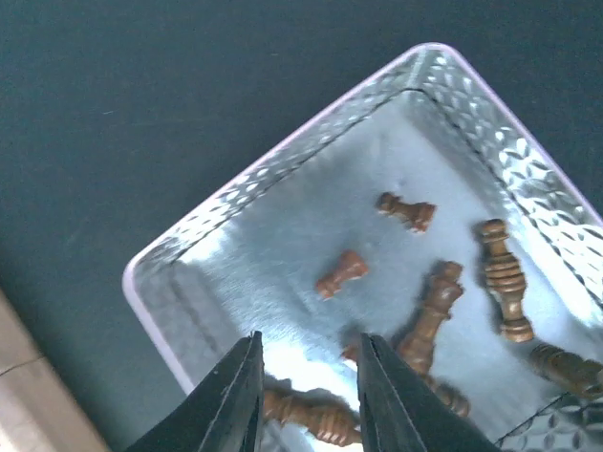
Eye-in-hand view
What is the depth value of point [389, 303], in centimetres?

It's 19.4 cm away.

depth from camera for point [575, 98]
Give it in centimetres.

The depth is 19.4 cm.

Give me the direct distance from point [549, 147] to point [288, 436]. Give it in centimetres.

They're about 20.3 cm apart.

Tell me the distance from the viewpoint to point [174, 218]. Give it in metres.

Approximately 0.209 m.

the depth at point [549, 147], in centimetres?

About 19.4 cm from the camera.

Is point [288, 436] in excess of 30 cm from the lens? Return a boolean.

False

